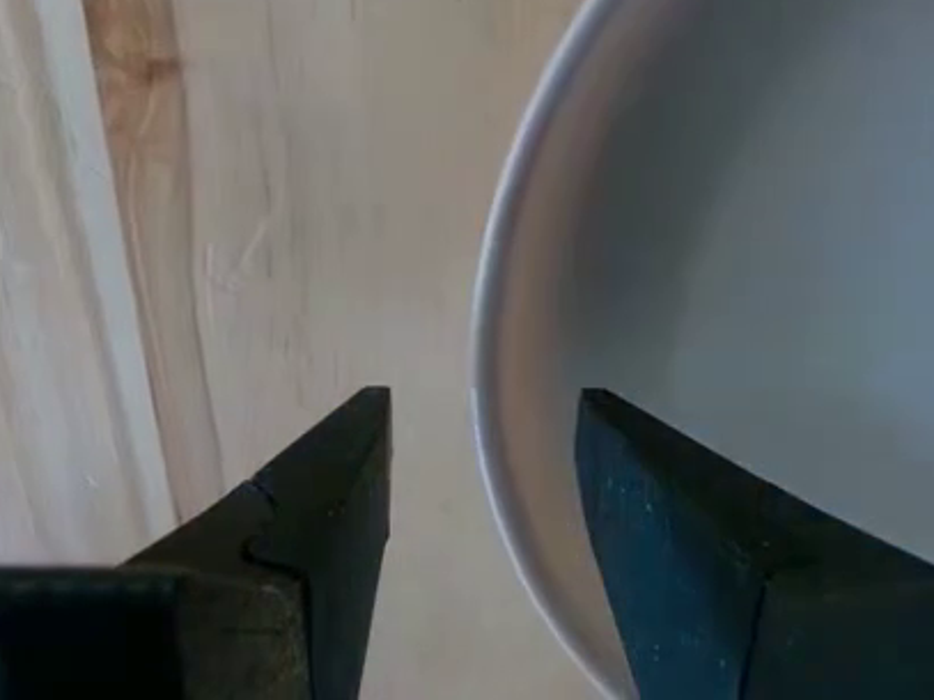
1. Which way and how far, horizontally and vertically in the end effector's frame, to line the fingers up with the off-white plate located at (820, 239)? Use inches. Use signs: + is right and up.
[2.1, 0.9]
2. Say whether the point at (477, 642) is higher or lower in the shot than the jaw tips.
lower
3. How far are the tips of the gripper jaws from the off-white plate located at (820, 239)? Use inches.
2.4
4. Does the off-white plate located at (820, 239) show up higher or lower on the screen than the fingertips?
higher
